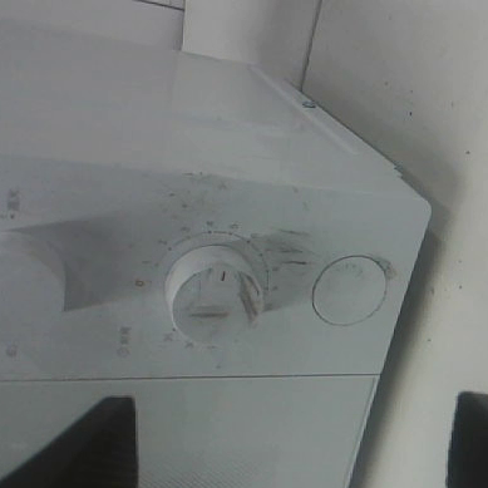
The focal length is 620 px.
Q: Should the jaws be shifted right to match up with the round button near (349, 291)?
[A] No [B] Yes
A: B
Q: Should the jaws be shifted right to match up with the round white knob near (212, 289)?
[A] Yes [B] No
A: B
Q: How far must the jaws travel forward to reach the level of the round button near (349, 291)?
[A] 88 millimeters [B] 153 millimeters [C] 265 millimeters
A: B
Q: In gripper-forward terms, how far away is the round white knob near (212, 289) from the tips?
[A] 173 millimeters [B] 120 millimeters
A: B
